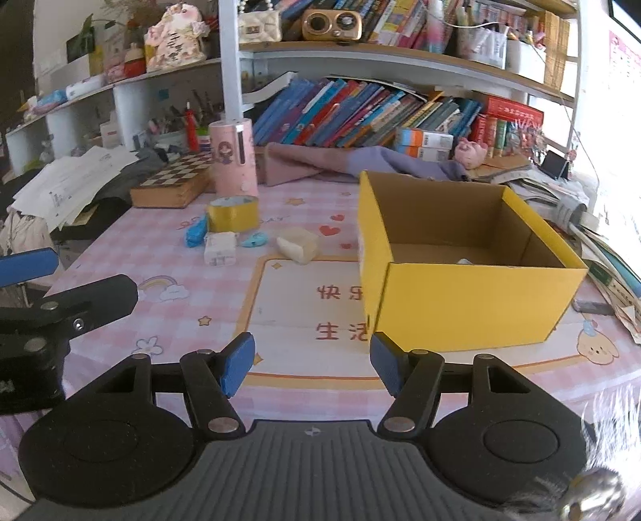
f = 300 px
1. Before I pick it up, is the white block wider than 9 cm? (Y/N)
N
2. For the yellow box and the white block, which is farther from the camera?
The white block.
